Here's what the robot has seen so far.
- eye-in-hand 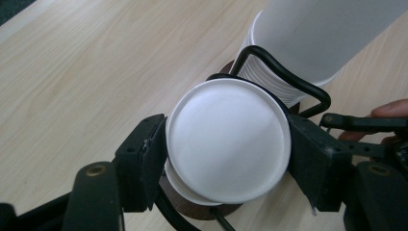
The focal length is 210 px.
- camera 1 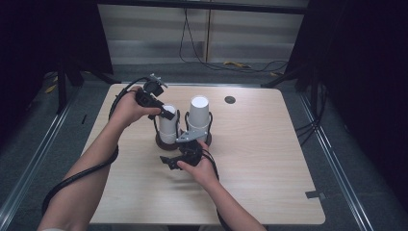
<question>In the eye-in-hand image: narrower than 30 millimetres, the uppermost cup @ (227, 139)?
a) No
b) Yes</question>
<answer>a)</answer>
